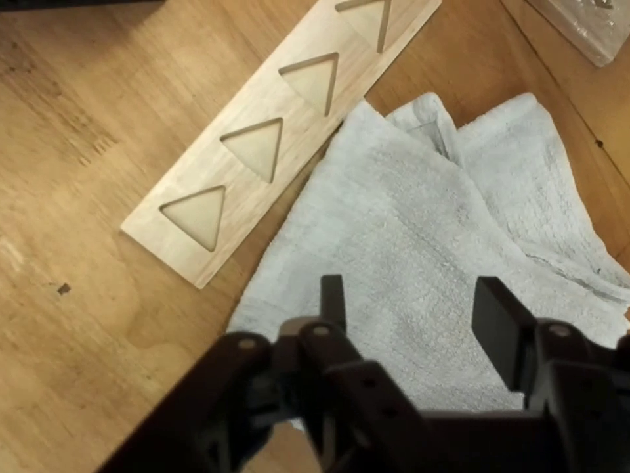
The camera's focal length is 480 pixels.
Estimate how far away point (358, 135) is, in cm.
27.0
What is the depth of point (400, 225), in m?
0.29
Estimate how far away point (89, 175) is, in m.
0.25
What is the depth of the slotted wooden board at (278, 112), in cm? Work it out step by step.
Actual span ≈ 5.2 cm
Edges: (245, 84), (320, 147)
Apparent span = √((320 - 245)² + (147 - 84)²) = 98 px
Distance = focal length × actual span / apparent span = 480 × 5.2 / 98 = 25.5 cm
